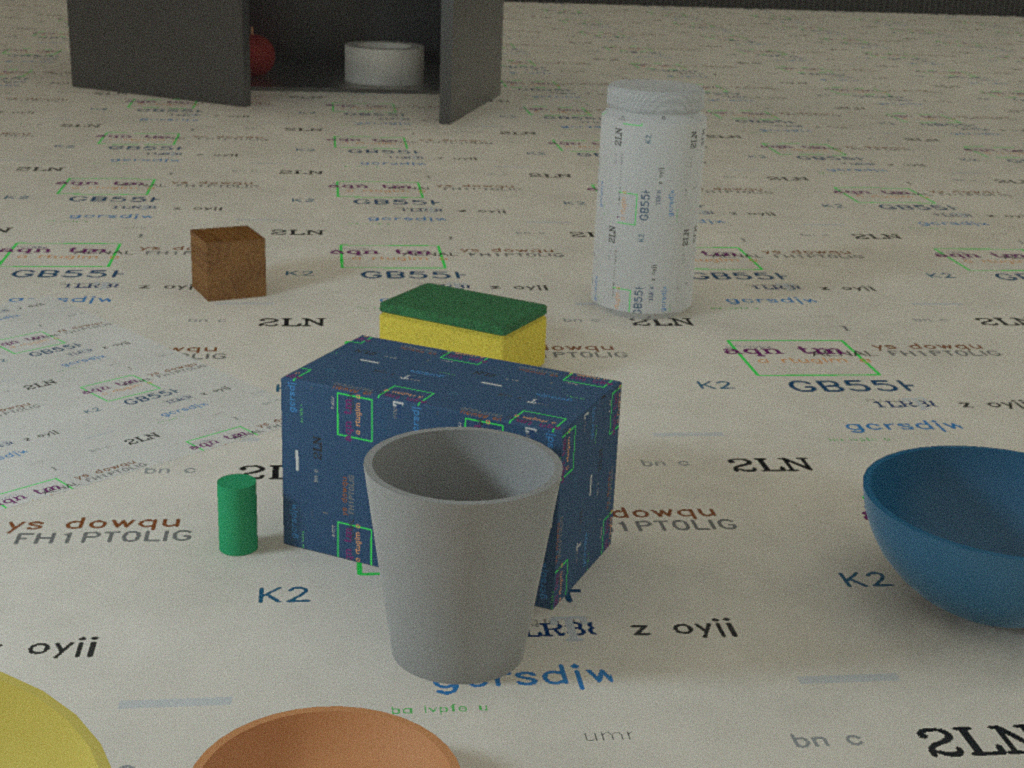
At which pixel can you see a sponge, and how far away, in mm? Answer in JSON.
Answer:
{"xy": [467, 323], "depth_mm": 813}

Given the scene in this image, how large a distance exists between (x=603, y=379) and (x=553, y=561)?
0.086 metres

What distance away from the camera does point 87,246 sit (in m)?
1.086

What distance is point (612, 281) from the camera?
3.131ft

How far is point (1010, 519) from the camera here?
2.063ft

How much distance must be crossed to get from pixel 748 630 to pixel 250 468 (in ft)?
0.872

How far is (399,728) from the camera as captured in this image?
46.2cm

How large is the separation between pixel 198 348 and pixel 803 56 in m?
1.902

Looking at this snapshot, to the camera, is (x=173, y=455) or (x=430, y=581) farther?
(x=173, y=455)

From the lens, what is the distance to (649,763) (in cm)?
47.5

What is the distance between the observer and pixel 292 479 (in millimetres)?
606

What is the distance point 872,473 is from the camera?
0.602m

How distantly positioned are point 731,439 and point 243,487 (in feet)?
0.924

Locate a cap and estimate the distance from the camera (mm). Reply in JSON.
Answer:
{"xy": [237, 514], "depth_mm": 599}

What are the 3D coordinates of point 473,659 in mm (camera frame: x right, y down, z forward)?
(-14, 100, 512)

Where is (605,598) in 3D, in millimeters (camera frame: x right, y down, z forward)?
(39, 89, 583)

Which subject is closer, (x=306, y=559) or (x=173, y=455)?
(x=306, y=559)

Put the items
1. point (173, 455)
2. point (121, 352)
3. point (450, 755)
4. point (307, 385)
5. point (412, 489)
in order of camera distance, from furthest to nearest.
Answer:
1. point (121, 352)
2. point (173, 455)
3. point (307, 385)
4. point (412, 489)
5. point (450, 755)

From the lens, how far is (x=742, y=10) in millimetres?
3447
